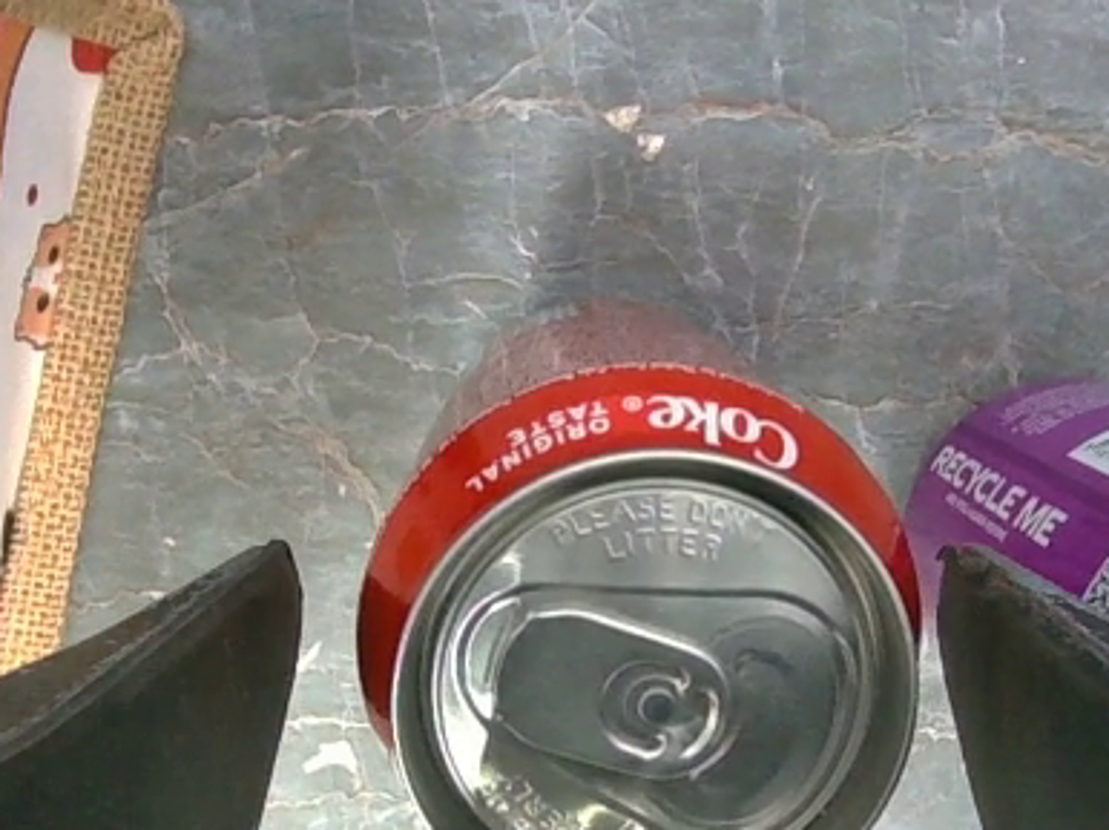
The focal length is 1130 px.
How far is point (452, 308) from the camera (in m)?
0.217
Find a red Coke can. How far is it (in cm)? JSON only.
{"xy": [639, 624], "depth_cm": 11.4}
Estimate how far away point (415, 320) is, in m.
0.217
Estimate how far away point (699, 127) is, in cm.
21.3
